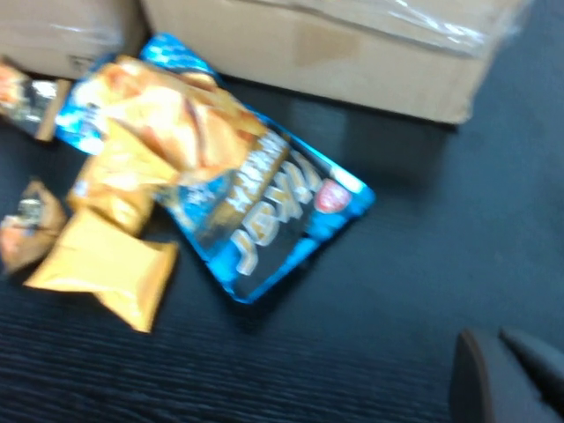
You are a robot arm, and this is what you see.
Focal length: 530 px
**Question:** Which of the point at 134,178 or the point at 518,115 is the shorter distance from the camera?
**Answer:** The closer one is the point at 134,178.

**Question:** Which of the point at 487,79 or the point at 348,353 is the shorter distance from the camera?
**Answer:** The closer one is the point at 348,353.

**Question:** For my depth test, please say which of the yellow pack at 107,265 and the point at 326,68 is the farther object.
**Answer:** Farther: the point at 326,68

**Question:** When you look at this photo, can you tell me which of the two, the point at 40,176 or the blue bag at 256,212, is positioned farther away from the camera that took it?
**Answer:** The point at 40,176 is more distant.

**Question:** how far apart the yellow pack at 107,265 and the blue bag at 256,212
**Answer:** It's about 0.117 m.

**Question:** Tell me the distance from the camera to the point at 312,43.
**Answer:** 0.436 m from the camera.

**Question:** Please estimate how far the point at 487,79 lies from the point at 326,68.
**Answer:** Roughly 0.165 m.

